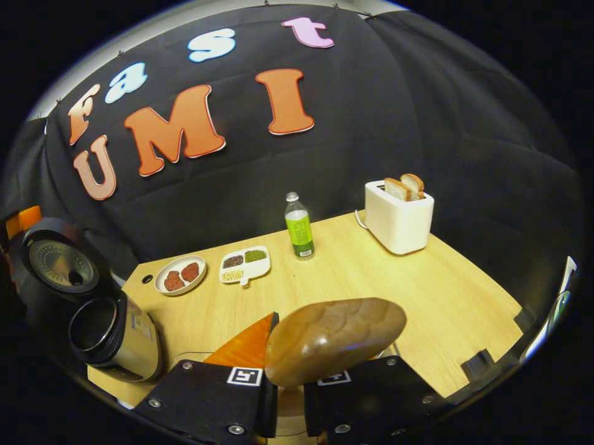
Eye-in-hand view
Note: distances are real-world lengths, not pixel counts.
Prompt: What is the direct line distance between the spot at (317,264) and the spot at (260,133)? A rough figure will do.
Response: 50 cm

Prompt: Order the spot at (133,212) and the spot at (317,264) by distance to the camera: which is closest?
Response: the spot at (317,264)

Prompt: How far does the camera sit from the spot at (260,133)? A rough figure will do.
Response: 60 cm

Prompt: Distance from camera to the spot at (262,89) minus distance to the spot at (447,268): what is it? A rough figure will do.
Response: 15 cm

